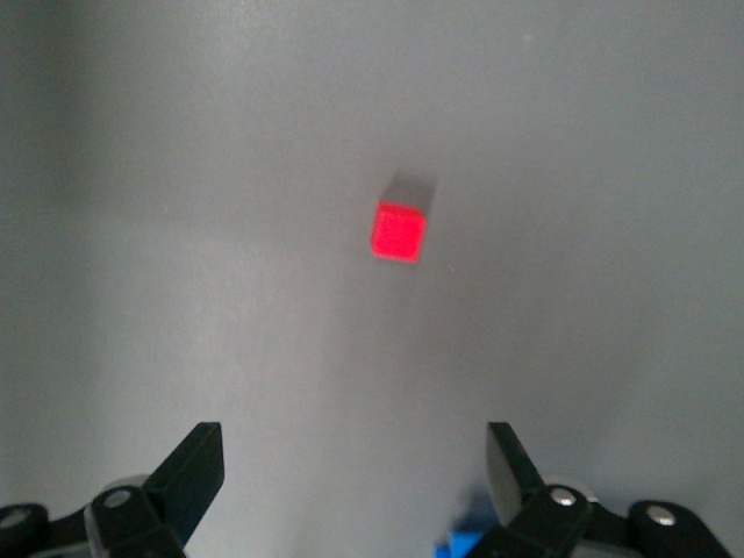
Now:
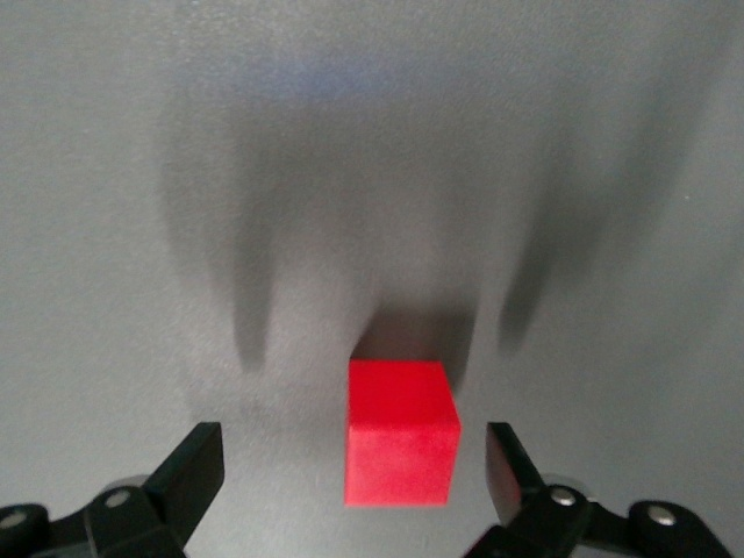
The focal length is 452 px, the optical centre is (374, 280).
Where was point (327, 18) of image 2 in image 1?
[388, 62]
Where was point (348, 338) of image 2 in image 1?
[376, 192]
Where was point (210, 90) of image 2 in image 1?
[342, 81]
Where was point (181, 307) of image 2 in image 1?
[311, 167]
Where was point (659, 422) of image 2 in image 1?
[509, 255]
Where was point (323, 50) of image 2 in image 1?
[385, 73]
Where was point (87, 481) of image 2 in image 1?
[246, 251]
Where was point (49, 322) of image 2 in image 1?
[255, 167]
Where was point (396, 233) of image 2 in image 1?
[402, 146]
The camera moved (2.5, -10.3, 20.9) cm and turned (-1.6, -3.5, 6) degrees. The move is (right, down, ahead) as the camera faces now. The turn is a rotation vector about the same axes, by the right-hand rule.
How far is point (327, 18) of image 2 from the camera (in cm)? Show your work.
Match in image 1: (388, 62)
Lens distortion: small
Without the rotation = (388, 62) rotated by (1.6, 3.5, -6) degrees = (392, 44)
Parallax in x = 392 - 327 = 65 px
Pixels from centre = 392 - 374 = 18 px
Depth = (focal length * move right - pixels from centre * move ahead) / parallax = (452 * 2.5 - 18 * 20.9) / 65 = (1130 - 376.2) / 65 = 753.8 / 65 = 11.6 cm
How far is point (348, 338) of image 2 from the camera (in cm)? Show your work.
Match in image 1: (376, 192)
Lens distortion: small
Without the rotation = (376, 192) rotated by (1.6, 3.5, -6) degrees = (394, 178)
Parallax in y = 178 - 338 = -160 px
Pixels from centre = 178 - 280 = -102 px
Depth = (focal length * move down - pixels from centre * move ahead) / parallax = (452 * (-10.3) - (-102) * 20.9) / (-160) = (-4655.6 - (-2131.8)) / (-160) = -2523.8 / (-160) = 15.8 cm
